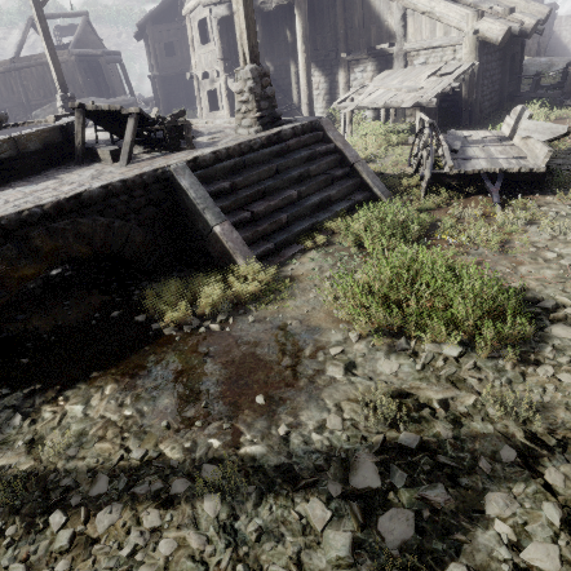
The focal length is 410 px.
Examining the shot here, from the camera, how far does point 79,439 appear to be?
3711mm

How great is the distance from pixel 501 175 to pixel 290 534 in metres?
7.30

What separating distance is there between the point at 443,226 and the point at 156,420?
5.34m

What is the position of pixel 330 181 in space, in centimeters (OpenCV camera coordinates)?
(83, -203, 806)

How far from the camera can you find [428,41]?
45.3 feet

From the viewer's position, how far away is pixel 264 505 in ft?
10.0

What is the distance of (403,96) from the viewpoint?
40.5 feet

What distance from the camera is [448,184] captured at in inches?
338

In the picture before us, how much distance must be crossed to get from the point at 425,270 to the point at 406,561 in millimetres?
2898

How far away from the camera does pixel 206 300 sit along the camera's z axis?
5144 millimetres

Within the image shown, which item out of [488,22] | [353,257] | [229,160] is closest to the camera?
[353,257]

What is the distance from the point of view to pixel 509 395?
3746 millimetres

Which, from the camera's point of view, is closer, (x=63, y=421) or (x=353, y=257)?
(x=63, y=421)

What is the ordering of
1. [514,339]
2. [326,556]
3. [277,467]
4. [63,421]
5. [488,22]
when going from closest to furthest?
[326,556] → [277,467] → [63,421] → [514,339] → [488,22]

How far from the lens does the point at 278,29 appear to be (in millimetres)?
17325

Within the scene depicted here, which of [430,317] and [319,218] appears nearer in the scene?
[430,317]

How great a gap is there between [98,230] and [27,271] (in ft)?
3.51

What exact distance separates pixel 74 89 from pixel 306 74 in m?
24.0

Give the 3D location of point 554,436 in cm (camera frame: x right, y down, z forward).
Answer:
(204, 114, 342)

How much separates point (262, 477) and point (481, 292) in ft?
10.5

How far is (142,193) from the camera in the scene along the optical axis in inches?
235

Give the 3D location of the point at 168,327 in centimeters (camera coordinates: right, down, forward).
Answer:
(-151, 53, 518)
